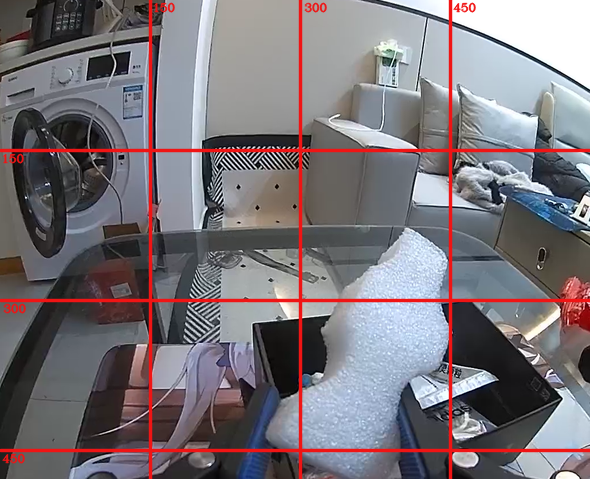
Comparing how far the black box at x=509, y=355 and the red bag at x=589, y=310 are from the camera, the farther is the black box.
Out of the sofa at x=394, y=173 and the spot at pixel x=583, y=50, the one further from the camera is the spot at pixel x=583, y=50.
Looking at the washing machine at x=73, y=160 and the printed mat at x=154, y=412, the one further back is the washing machine.
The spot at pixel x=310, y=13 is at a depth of 145.5 centimeters.
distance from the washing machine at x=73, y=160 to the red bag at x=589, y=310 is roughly 113.8 centimeters
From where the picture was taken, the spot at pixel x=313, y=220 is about 165.9 centimeters away.
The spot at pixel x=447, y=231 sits 61.5 centimeters from the camera.
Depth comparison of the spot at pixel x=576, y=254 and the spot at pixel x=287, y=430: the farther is the spot at pixel x=576, y=254.
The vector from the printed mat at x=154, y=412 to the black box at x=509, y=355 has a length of 27.1 centimeters.
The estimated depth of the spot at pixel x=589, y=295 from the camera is 12.2 centimeters.
